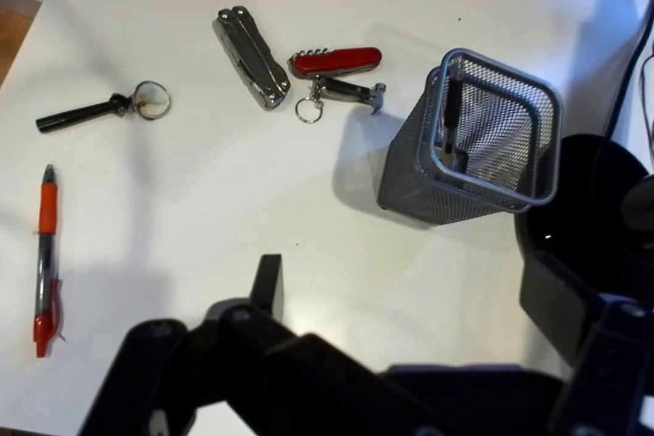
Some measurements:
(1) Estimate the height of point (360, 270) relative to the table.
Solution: 0.00m.
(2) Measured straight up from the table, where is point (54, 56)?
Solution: 0.00m.
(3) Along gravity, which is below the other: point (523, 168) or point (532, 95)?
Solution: Point (523, 168).
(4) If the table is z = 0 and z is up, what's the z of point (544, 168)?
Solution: 0.12m.
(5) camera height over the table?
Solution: 0.38m.
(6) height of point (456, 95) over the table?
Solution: 0.11m.
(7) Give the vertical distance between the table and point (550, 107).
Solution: 0.13m.
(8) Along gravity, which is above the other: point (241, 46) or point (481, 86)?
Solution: Point (481, 86).
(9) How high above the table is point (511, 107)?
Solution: 0.11m.
